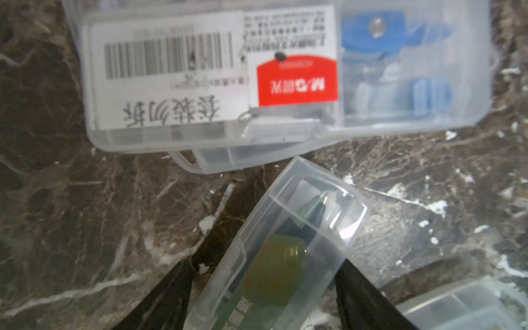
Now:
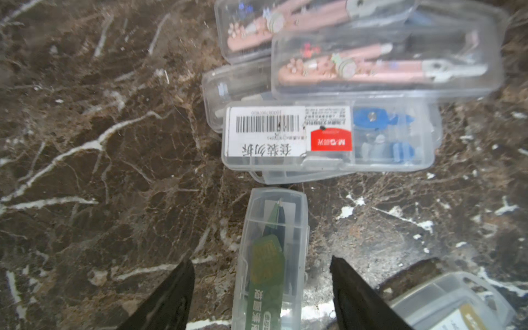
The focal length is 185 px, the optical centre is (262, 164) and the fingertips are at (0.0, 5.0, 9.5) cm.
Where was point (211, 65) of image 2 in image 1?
out of view
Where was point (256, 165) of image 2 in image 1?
[156, 144]
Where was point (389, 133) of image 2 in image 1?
[408, 61]
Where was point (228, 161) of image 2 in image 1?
[101, 139]
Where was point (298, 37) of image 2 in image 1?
out of view
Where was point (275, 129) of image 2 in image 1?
[184, 67]
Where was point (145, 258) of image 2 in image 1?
[39, 285]
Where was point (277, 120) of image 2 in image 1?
[188, 45]
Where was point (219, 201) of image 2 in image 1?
[136, 196]
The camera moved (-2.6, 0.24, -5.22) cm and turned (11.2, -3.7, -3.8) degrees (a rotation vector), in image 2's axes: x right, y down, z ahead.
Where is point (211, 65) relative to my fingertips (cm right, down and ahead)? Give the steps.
Same point in image 1: out of view, so can't triangulate
Depth by eye ≈ 16.2 cm
Right of the camera ≈ -4.5 cm
Down from the camera ≈ -8.1 cm
From the fingertips = (right, down, depth) − fingertips = (-4.5, -8.1, 16.2) − (0.0, 5.0, 9.5) = (-4.5, -13.1, 6.7) cm
Would the fingertips close on that exact spot? no
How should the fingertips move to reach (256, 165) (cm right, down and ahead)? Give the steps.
Same point in image 1: (156, 144)
Lens distortion: small
With the camera's turn undone = (156, 144) rotated by (-11.2, 3.7, 3.8) degrees = (172, 174)
Disparity in x = 172 − 256 = -84 px
Pixels from centre = 172 − 262 = -90 px
Depth = (focal length × move right − pixels from centre × move ahead) / disparity = (185 × (-2.6) − (-90) × (-5.22)) / (-84) = (-481 − 469.8) / (-84) = -950.8 / (-84) = 11.3 cm
Right of the camera = (x − centre x) × depth / focal length = (256 − 262) × 11.3 / 185 = -0.4 cm
Down from the camera = (y − centre y) × depth / focal length = (165 − 164) × 11.3 / 185 = 0.1 cm
From the fingertips = (right, down, depth) − fingertips = (-0.4, 0.1, 11.3) − (0.0, 5.0, 9.5) = (-0.4, -4.9, 1.8) cm
Would the fingertips close on that exact spot? no
